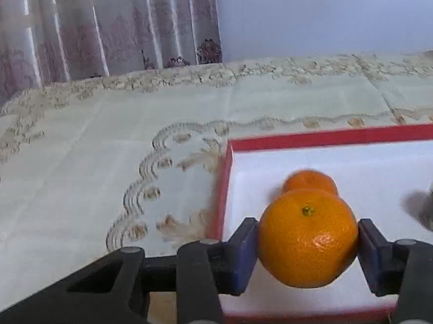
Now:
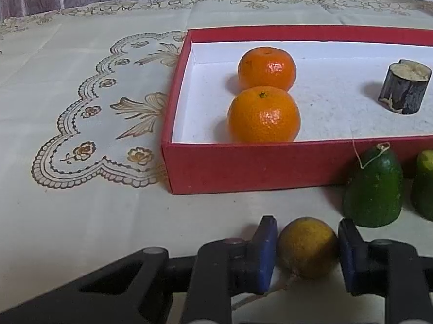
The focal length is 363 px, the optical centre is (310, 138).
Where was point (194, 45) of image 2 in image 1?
[235, 156]
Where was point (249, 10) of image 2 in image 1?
[292, 88]
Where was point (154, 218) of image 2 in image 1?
out of view
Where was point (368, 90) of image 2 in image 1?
[410, 204]
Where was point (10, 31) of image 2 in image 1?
[51, 105]
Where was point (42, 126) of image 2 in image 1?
[91, 245]
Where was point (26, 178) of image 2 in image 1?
hidden
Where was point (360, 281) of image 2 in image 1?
on the gripper
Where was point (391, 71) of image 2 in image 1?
out of view
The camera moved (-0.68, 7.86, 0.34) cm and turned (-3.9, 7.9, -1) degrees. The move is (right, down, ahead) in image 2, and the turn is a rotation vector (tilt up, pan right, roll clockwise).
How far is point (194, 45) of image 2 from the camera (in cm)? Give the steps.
Match in image 1: (235, 156)
Lens distortion: too large to triangulate
Estimated depth ≈ 32.0 cm
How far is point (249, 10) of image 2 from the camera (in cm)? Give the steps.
Match in image 1: (292, 88)
Lens distortion: too large to triangulate
Estimated depth ≈ 50.6 cm
